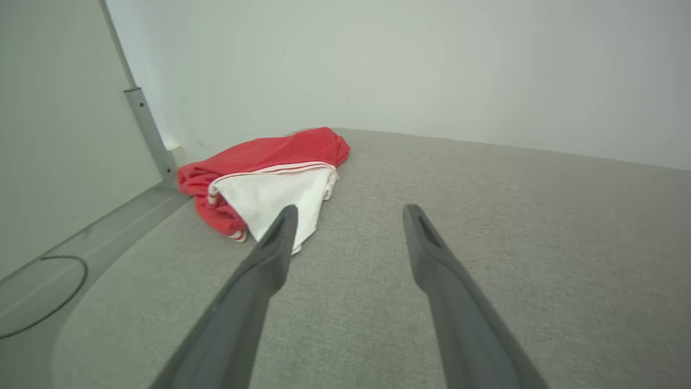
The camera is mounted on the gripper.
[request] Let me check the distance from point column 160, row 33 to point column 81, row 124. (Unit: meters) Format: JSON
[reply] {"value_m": 0.325}
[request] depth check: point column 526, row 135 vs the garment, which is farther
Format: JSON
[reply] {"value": "point column 526, row 135"}
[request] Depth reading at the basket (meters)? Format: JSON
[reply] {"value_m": null}
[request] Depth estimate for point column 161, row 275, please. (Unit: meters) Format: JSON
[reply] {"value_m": 0.242}
